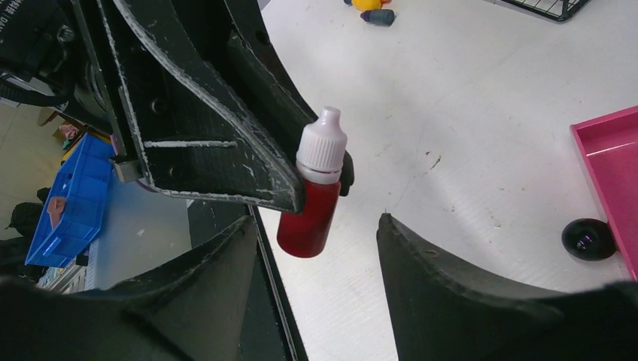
Prompt: Of the statements the round black knob @ (587, 237) is nearer or the ribbed white cap @ (324, 138) is nearer, regarding closeness to the lens, which one is an error? Answer in JSON.
Response: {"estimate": "the round black knob is nearer"}

Prompt: Suppose someone exchanges the positions of the ribbed white cap @ (324, 138) and the round black knob @ (587, 237); where would the round black knob @ (587, 237) sit relative to the ribbed white cap @ (324, 138) in the photo, right or left? Answer in JSON.
Response: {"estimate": "left"}

Prompt: To widen the gap between the ribbed white cap @ (324, 138) and the round black knob @ (587, 237) by nudging only the round black knob @ (587, 237), which side of the round black knob @ (587, 237) do you touch, right or left, in the camera's view? Answer in JSON.
Response: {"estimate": "left"}

